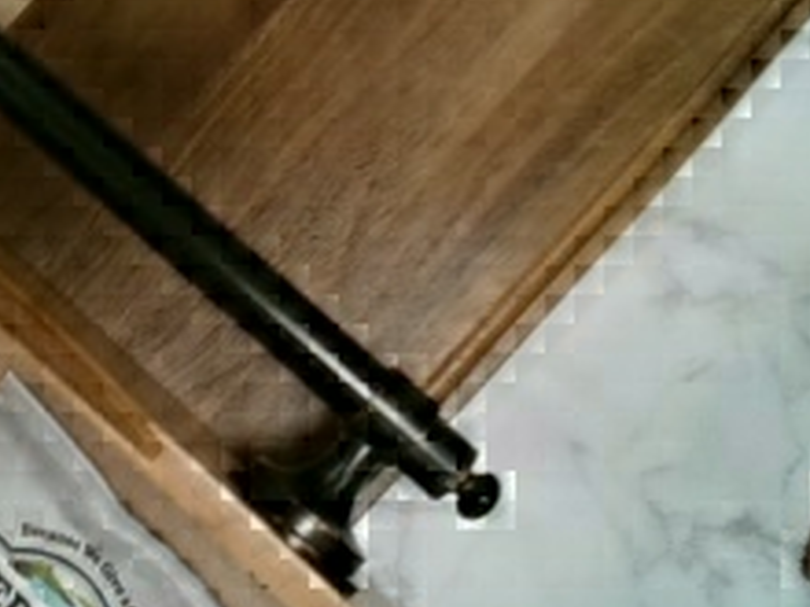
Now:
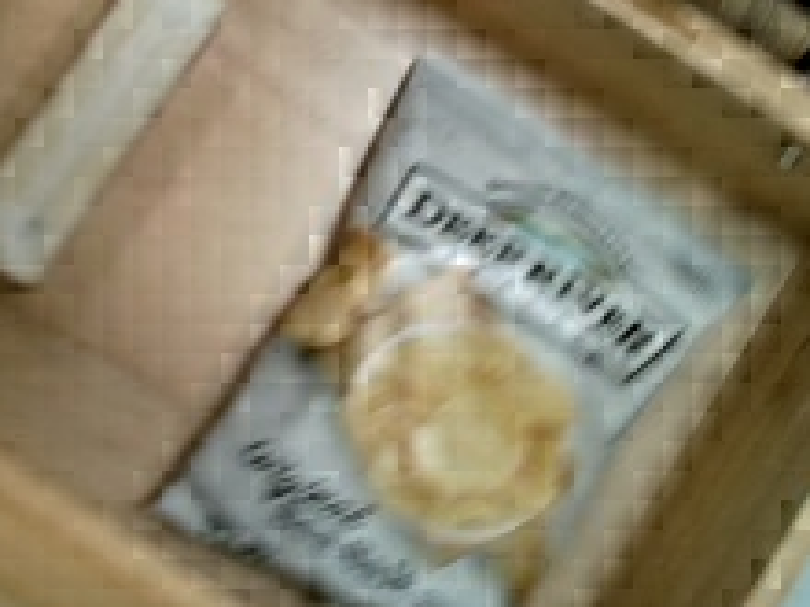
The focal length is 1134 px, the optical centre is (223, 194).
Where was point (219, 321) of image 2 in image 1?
out of view
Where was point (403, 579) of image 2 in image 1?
out of view
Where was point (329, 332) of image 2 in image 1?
out of view
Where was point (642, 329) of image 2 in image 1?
out of view
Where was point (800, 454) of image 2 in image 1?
out of view
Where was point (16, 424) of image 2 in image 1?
out of view
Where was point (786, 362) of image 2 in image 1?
out of view
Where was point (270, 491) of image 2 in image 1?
out of view
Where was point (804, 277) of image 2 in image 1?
out of view
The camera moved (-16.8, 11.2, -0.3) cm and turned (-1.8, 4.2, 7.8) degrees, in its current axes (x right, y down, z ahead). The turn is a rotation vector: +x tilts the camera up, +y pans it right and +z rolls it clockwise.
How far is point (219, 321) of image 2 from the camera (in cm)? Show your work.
In image 1: out of view, so can't triangulate
Estimated depth: about 40.0 cm
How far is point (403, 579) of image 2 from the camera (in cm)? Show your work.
In image 1: out of view, so can't triangulate
Estimated depth: about 35.6 cm
